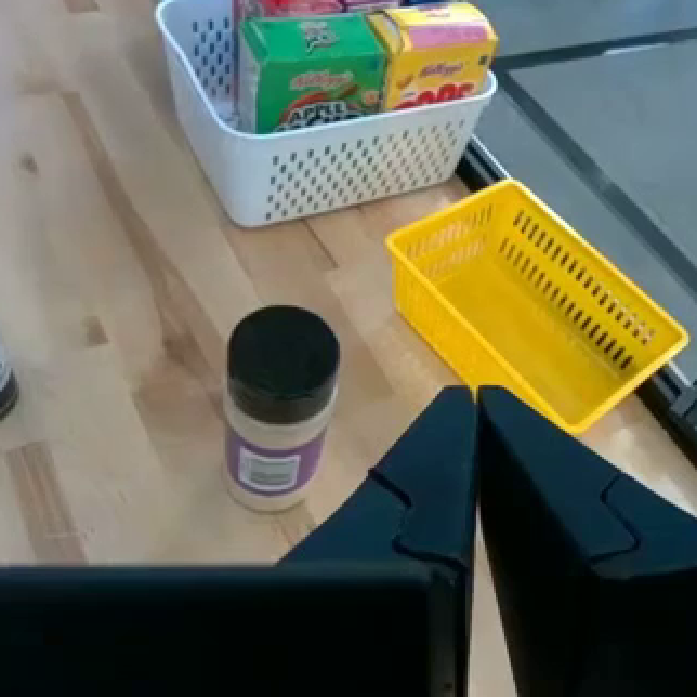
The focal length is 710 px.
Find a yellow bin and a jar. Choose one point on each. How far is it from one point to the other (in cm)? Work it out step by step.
Yellow bin: at (544, 327), depth ~ 45.5 cm
Jar: at (284, 347), depth ~ 28.1 cm
Difference in the image plane ~ 13.3 cm
Depth difference = 45.5 - 28.1 = 17.4 cm
Total distance = sqrt(difference in the image plane**2 + depth difference**2) = sqrt(13.3**2 + 17.4**2) = 21.9 cm
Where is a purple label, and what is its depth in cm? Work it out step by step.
Location: (269, 470)
Opposite edges: (228, 462), (317, 462)
Size in the image = 317 - 228 = 89 px
Physical size ~ 4.1 cm
Distance from the camera = focal length * physical size / size in the image = 710 * 4.1 / 89 = 32.7 cm
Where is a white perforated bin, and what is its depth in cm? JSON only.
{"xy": [299, 174], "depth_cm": 42.5}
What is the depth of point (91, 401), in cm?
36.5
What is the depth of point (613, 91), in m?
2.265
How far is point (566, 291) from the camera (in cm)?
45.0
